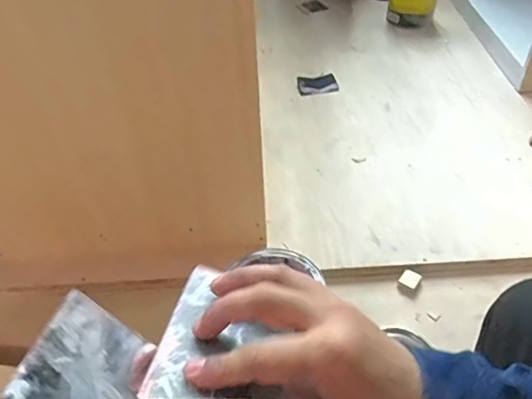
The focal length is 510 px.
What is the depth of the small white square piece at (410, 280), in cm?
100.5
